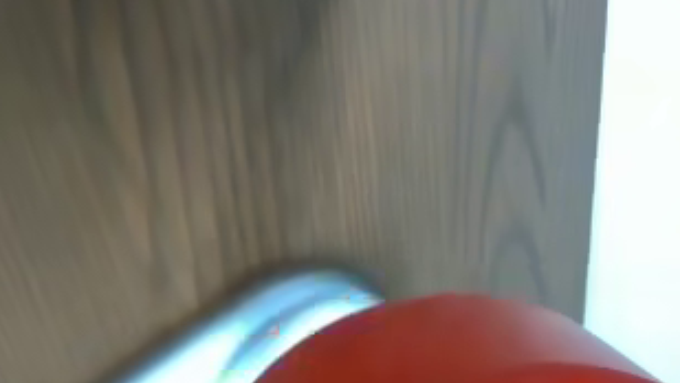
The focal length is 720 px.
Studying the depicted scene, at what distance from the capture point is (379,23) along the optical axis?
0.335 meters

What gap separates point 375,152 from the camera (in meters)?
0.361

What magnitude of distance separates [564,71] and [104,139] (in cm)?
31.6

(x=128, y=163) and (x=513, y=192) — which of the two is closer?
(x=128, y=163)

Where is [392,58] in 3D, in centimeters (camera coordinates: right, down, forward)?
(2.3, -6.2, 34.9)

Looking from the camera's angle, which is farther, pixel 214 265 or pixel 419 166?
pixel 419 166

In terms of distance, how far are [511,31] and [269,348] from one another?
0.748 feet

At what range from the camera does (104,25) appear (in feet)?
0.772

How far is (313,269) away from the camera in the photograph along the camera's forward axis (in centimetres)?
35.3

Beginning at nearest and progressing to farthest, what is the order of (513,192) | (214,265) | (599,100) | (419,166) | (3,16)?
1. (3,16)
2. (214,265)
3. (419,166)
4. (513,192)
5. (599,100)

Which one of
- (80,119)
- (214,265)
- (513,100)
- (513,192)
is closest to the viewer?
(80,119)

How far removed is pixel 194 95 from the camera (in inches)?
10.66

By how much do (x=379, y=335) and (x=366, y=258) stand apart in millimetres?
295

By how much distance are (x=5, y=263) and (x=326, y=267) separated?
0.553 feet

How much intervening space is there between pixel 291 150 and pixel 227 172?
0.035 metres

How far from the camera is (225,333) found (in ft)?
0.972

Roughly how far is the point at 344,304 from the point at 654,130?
0.921ft

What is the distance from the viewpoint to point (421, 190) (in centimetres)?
39.9

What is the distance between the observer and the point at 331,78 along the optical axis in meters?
0.323

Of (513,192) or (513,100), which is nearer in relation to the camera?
(513,100)

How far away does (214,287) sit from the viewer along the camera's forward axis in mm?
307

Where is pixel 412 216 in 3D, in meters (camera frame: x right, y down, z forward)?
(0.037, 0.014, 0.401)

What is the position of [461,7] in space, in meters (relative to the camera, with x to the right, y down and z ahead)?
(0.057, -0.090, 0.376)
